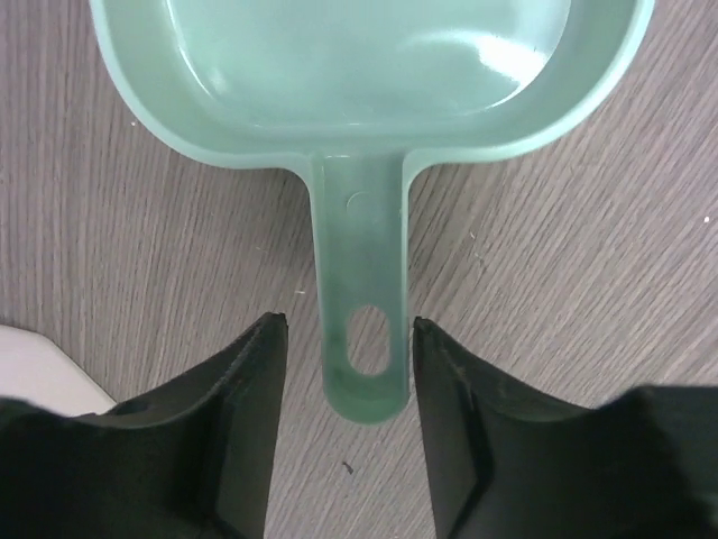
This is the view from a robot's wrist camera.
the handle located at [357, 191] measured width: 2.6 cm
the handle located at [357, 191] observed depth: 12.0 cm
